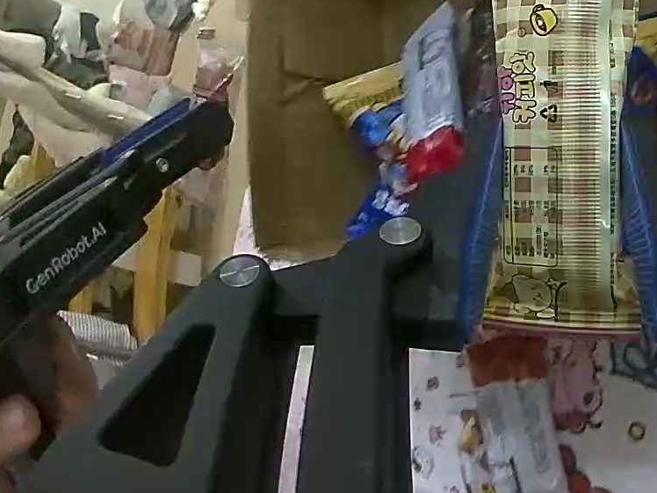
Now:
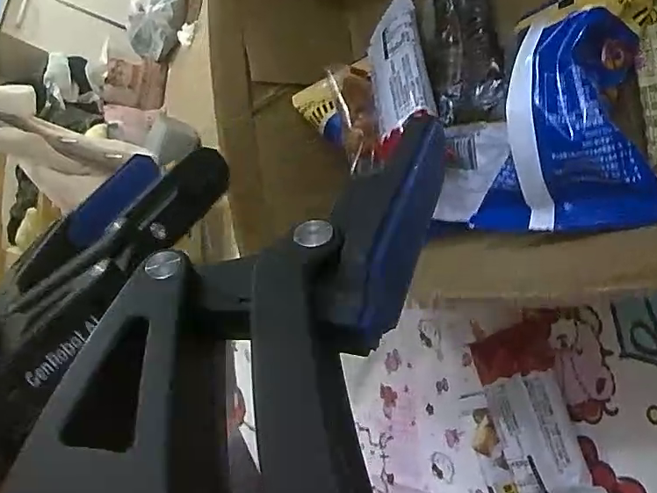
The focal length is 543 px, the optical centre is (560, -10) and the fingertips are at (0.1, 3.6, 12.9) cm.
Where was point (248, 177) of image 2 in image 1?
[271, 164]
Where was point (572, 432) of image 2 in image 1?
[555, 440]
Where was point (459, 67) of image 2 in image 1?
[490, 84]
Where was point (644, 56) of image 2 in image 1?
out of view
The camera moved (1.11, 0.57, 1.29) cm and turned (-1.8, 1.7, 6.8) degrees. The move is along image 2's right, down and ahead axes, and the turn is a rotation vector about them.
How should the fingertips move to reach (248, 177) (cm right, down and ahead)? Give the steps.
Same point in image 1: (271, 164)
Lens distortion: too large to triangulate
Depth by eye: about 23.1 cm
Right of the camera: about -15.9 cm
Down from the camera: about 9.5 cm
Offset = (right, down, depth) - fingertips = (-15.9, 9.5, 23.1) - (0.1, 3.6, 12.9) = (-16.0, 5.9, 10.2) cm
Between the fingers? no
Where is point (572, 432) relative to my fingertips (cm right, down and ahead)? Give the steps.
Same point in image 1: (555, 440)
Lens distortion: too large to triangulate
Depth by eye: about 18.1 cm
Right of the camera: about 0.5 cm
Down from the camera: about 19.6 cm
Offset = (right, down, depth) - fingertips = (0.5, 19.6, 18.1) - (0.1, 3.6, 12.9) = (0.4, 16.0, 5.2) cm
Between the fingers? no
